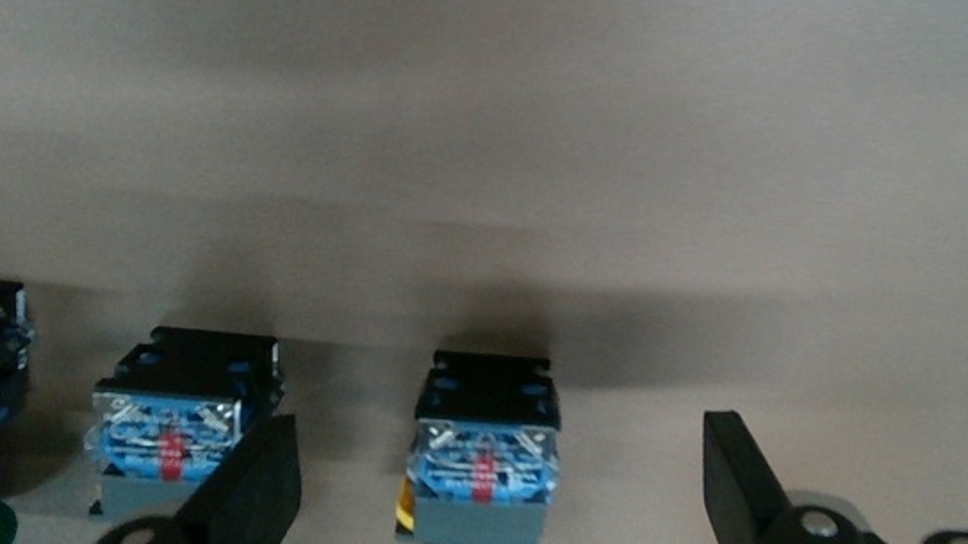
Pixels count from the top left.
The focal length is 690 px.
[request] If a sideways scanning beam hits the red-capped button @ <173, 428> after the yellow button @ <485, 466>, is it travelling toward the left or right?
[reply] left
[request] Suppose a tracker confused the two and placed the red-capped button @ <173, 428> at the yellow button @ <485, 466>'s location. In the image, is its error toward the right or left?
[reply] right
